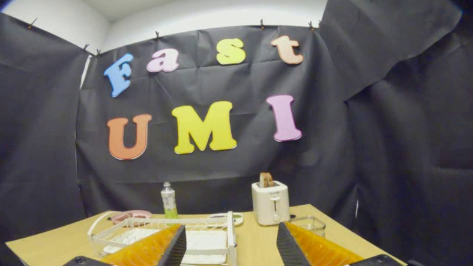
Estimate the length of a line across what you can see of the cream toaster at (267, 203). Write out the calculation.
Real span ~ 13.2 cm
Edge pixels: (252, 204), (288, 202)
Span in pixels = sqrt((288 - 252)**2 + (204 - 202)**2) = 36 px
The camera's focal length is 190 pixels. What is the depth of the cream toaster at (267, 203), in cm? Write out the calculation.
Depth = focal length * real span / span in pixels = 190 * 13.2 / 36 = 69.7 cm
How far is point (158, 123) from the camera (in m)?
1.028
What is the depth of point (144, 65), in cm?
107.0
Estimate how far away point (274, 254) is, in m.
0.408
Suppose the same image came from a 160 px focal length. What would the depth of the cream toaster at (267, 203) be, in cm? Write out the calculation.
Depth = focal length * real span / span in pixels = 160 * 13.2 / 36 = 58.7 cm
